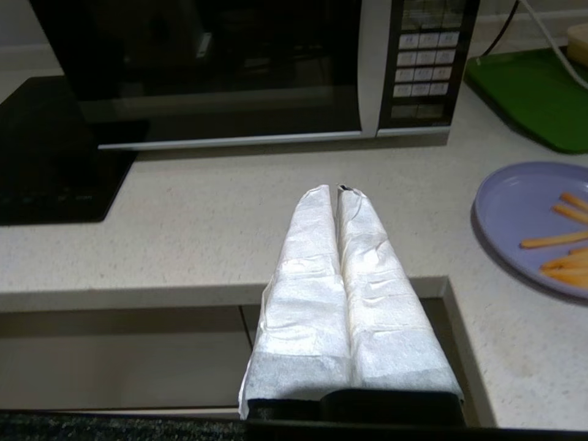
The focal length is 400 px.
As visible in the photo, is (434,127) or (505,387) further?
(434,127)

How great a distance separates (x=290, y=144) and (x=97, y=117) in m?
0.252

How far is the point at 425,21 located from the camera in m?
0.417

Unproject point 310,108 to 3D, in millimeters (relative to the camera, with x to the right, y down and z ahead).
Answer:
(21, -141, 497)

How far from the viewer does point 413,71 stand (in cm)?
45.7

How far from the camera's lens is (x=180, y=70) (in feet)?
1.525

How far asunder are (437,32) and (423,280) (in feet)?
0.875

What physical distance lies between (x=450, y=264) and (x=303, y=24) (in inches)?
11.65

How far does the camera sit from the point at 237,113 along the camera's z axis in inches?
19.79

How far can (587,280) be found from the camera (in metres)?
0.362

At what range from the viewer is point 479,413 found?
0.325 m

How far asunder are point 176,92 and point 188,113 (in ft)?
0.098

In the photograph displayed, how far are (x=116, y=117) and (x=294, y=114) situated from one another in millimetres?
229

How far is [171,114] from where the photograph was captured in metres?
0.505

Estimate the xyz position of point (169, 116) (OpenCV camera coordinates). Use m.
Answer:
(-0.158, -0.134, 0.507)

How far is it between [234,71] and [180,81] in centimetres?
6.7

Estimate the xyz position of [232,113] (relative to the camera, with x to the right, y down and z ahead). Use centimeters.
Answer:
(-7.8, -13.6, 50.3)

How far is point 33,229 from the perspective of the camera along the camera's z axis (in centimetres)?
48.1

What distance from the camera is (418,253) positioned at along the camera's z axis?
0.403 metres

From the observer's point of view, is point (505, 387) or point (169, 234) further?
point (169, 234)
